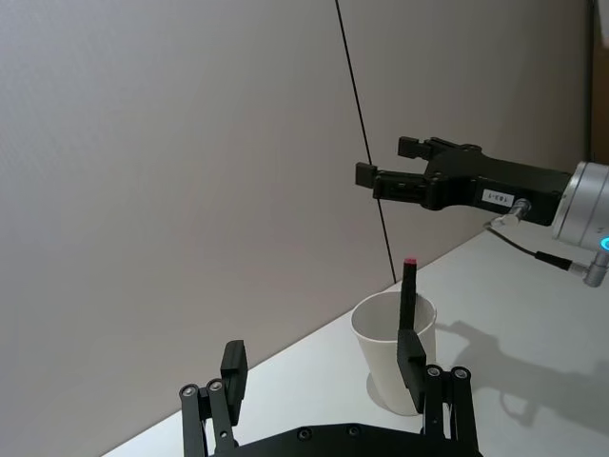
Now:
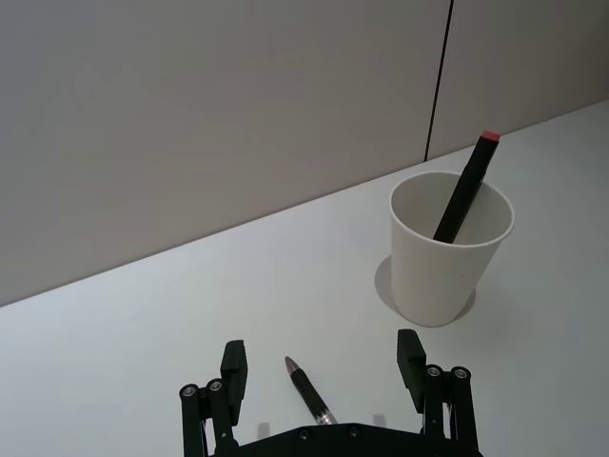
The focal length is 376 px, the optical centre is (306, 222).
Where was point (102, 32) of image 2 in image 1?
[147, 253]
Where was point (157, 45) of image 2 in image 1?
[181, 252]
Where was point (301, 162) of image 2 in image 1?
[294, 307]
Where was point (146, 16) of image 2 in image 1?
[172, 237]
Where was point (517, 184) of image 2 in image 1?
[471, 285]
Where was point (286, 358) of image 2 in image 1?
out of view
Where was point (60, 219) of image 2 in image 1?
[119, 388]
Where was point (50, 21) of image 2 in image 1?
[117, 255]
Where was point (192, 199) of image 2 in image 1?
[216, 353]
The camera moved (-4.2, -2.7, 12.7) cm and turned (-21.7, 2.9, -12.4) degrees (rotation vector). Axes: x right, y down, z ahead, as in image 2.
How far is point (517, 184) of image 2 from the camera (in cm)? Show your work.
Match in image 1: (471, 285)
Lens distortion: small
With the camera's turn undone = (471, 285) rotated by (21.7, -2.9, 12.4) degrees = (446, 174)
Parallax in x = 446 − 517 = -71 px
Pixels from centre = 446 − 306 = 140 px
Depth = (focal length × move right − pixels from centre × move ahead) ÷ parallax = (376 × (-4.2) − 140 × 12.7) ÷ (-71) = (-1579.2 − 1778) ÷ (-71) = -3357.2 ÷ (-71) = 47.3 cm
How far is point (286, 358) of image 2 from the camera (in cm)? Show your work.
Match in image 1: out of view, so can't triangulate
Depth by eye ≈ 29.7 cm
